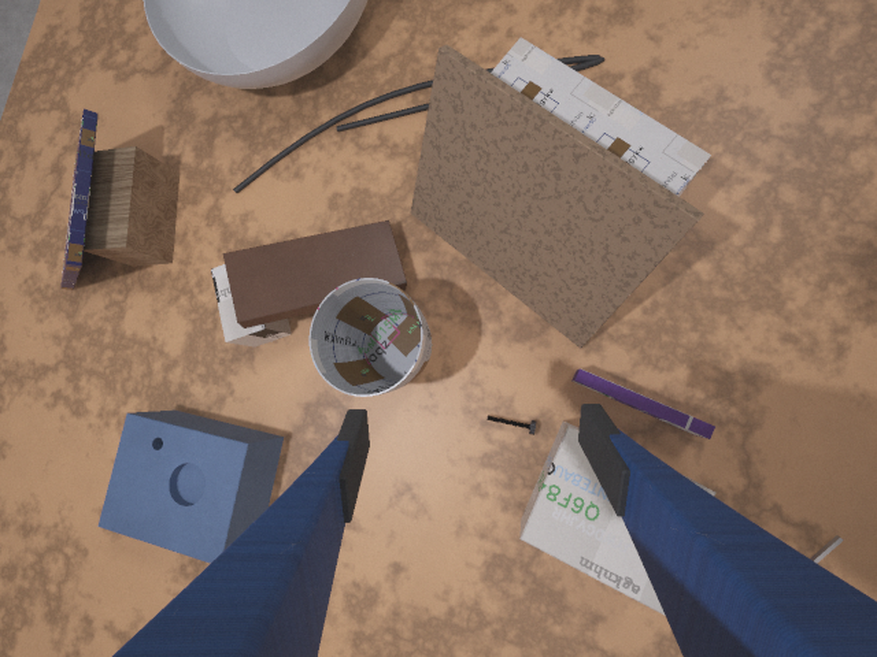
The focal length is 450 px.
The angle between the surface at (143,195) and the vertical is 0°.
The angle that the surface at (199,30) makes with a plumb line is 53°.
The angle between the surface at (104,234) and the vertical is 90°.
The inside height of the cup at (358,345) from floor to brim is 70 mm.
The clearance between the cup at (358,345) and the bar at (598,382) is 93 mm.
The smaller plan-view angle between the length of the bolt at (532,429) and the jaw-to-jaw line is 13°.
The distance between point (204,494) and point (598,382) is 266 mm.
